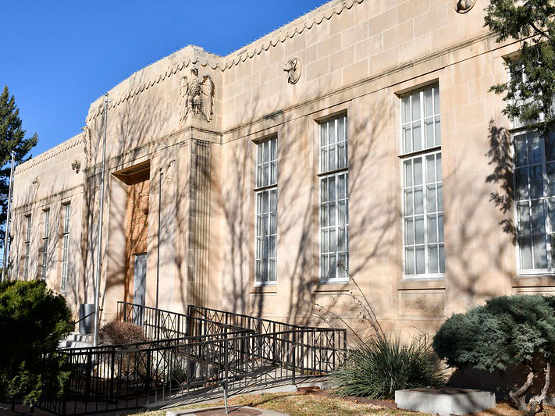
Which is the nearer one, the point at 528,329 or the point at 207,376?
the point at 528,329

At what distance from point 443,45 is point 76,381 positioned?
10678 mm

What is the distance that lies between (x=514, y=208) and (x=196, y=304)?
9766 mm

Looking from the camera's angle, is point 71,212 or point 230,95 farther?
point 71,212

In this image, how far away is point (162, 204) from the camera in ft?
66.2

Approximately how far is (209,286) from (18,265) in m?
20.5

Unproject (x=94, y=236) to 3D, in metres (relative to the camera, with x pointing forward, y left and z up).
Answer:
(24.85, 7.20, -1.13)

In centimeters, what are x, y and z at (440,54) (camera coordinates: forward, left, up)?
(1341, -349, 329)

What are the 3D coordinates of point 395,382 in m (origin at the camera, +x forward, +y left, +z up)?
(10.83, -2.04, -3.02)

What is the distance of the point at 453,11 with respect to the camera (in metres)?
13.3

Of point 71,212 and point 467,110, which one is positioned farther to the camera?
point 71,212

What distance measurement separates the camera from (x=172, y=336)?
1831 cm

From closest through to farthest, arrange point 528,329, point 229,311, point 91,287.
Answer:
point 528,329 < point 229,311 < point 91,287

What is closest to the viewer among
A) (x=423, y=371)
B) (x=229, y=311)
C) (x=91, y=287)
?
(x=423, y=371)

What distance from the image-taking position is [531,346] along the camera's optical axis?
905 cm

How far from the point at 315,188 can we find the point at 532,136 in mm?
5882

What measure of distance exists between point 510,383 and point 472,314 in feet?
6.91

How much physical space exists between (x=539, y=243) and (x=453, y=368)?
298 centimetres

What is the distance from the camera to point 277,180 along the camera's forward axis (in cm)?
1750

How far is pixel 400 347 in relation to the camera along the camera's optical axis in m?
13.2

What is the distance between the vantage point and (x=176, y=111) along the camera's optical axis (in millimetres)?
20028

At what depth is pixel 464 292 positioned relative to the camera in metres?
12.3

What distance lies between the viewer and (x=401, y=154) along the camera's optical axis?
14141 mm
